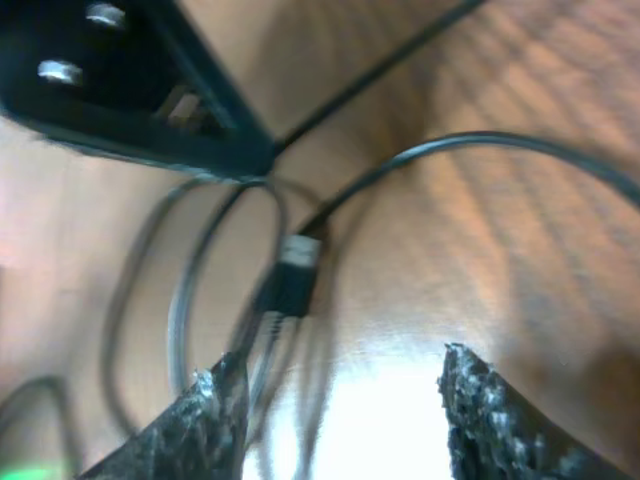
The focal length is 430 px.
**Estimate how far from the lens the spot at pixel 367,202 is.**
18 cm.

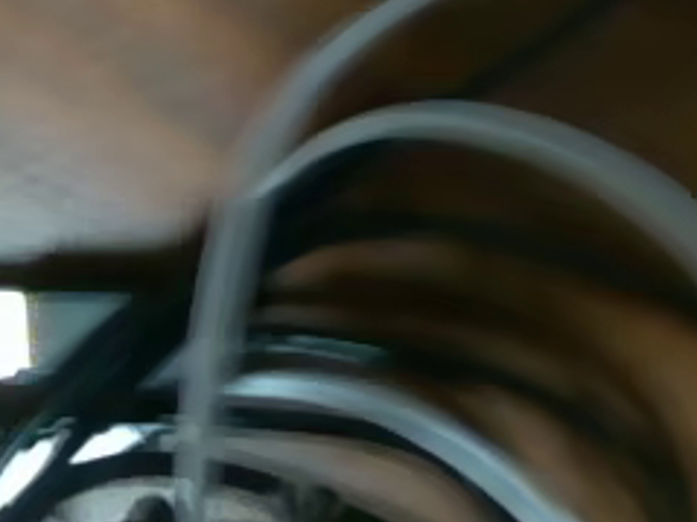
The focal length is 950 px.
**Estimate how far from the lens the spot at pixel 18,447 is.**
13 cm.

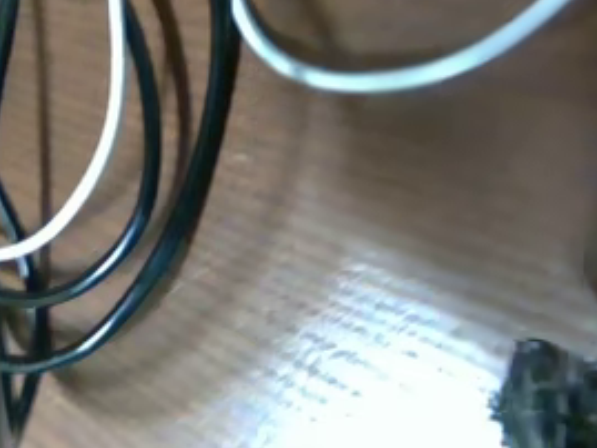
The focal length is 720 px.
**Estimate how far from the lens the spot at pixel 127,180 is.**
17 cm.

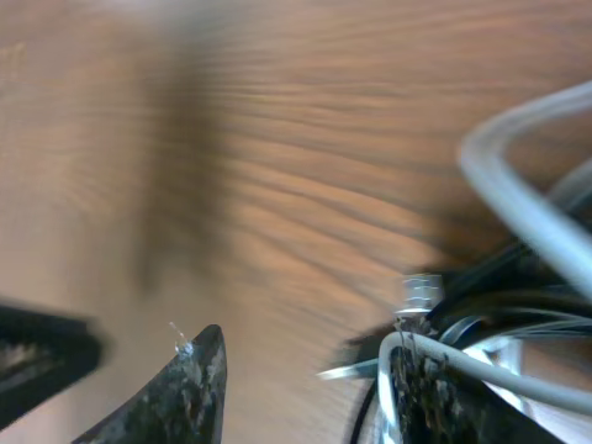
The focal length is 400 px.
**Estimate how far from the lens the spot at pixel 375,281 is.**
15 cm.

